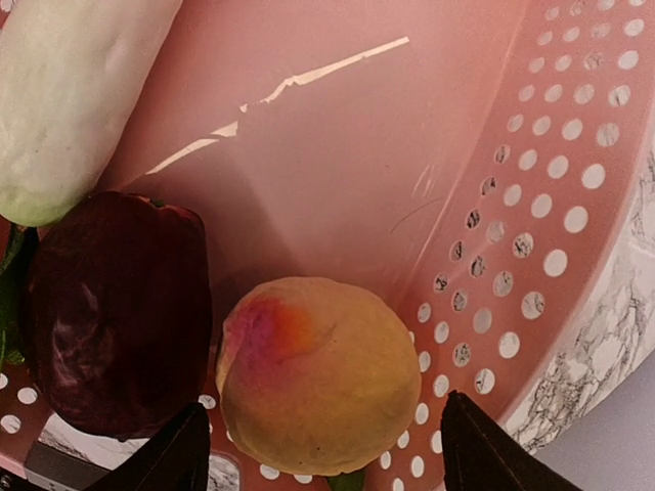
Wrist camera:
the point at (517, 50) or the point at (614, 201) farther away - The point at (517, 50)
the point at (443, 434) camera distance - 9.8 centimetres
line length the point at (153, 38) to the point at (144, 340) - 9.1 centimetres
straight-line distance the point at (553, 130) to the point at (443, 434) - 11.2 centimetres
